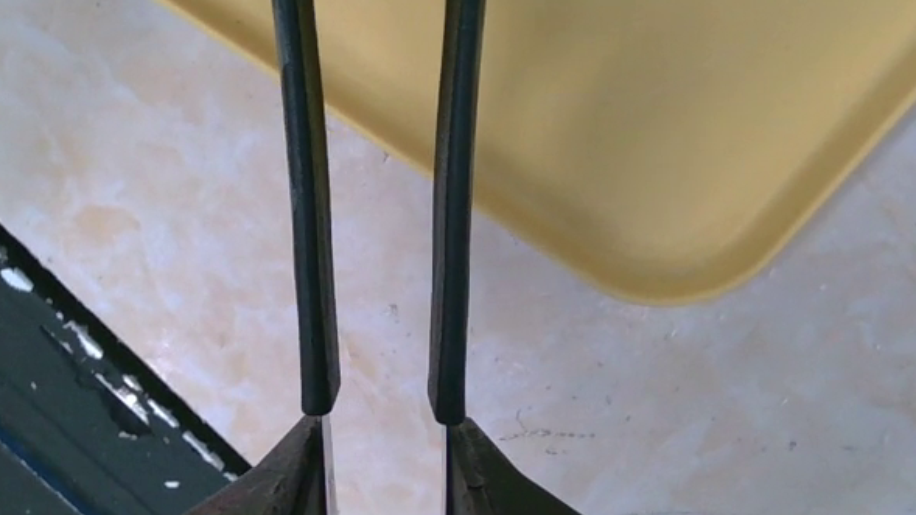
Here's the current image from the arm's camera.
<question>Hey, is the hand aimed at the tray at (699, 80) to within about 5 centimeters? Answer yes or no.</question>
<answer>No.</answer>
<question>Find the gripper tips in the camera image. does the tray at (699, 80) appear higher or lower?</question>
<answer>The tray at (699, 80) is higher in the camera image.</answer>
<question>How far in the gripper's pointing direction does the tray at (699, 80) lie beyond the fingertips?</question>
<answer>About 8 centimeters, forward only.</answer>
